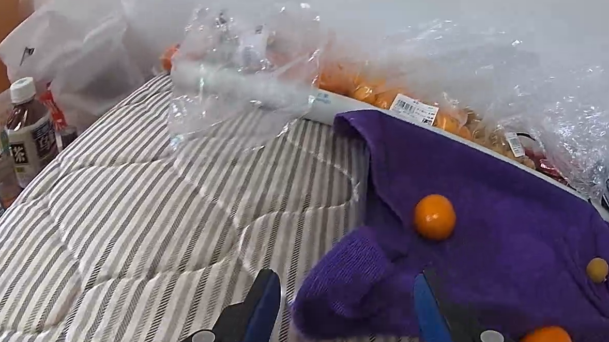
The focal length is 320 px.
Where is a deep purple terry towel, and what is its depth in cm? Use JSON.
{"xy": [514, 258], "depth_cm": 24.6}
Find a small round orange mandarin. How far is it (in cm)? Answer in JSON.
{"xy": [434, 218], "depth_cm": 21.8}
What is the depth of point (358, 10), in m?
0.391
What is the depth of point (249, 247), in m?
0.184
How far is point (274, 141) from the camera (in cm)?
28.1
